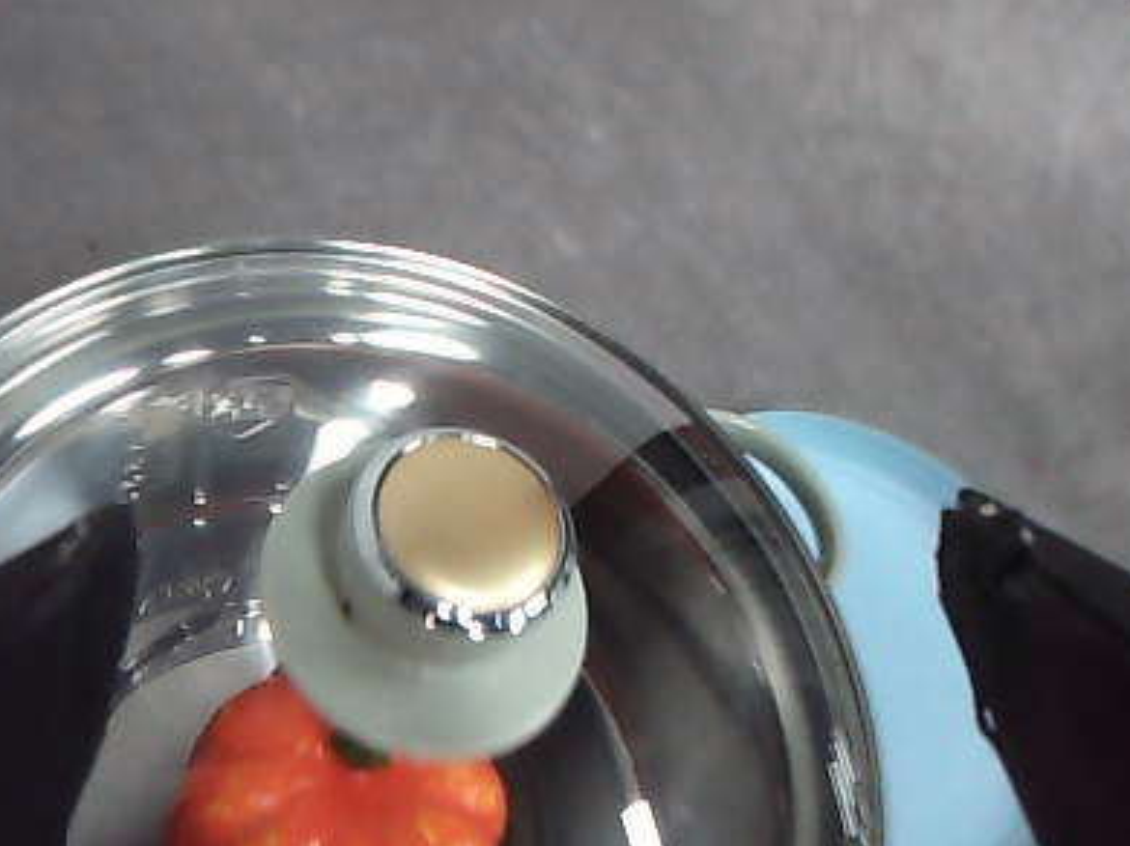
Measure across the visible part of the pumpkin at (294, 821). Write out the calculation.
Real size ~ 7.9 cm
Endpoints: (169, 821), (508, 821)
Size in pixels = 508 - 169 = 339 px
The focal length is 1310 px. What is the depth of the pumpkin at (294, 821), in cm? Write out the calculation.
Depth = focal length * real size / size in pixels = 1310 * 7.9 / 339 = 30.5 cm
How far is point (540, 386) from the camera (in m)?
0.39
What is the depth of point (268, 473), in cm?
36.7
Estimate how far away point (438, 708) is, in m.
0.26
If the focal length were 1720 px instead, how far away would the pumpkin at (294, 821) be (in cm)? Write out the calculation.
Depth = focal length * real size / size in pixels = 1720 * 7.9 / 339 = 40.1 cm
